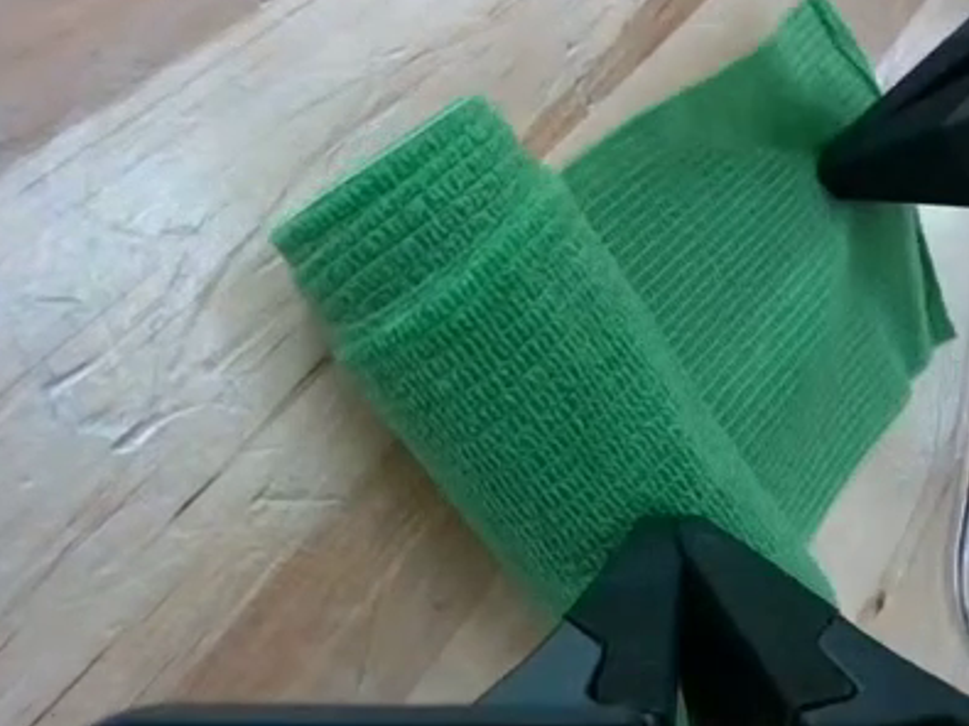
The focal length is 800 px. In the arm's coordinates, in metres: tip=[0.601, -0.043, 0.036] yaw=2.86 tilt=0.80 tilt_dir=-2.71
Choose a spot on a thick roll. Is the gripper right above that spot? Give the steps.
Thick roll: pixel (474, 337)
Spot straight below the gripper: (542, 550)
Error right in the image: about -0.027 m
Error up in the image: about 0.029 m
Image right, in the arm's axes = (cos(yaw), sin(yaw)) = (cos(2.86), sin(2.86)) = (-0.961, 0.278)
Image up, in the arm's axes = (-sin(yaw), cos(yaw)) = (-0.278, -0.961)
Move = error right * image right + error up * image up = -0.027 * (-0.961, 0.278) + 0.029 * (-0.278, -0.961) = (0.018, -0.035) m
New position = tip + move = (0.601, -0.043) + (0.018, -0.035) = (0.619, -0.078) m
Distance to move = sqrt(0.018^2 + (-0.035)^2) = 0.039 m
Lined up (within 0.02 m)? 0.039 >= 0.02, so no
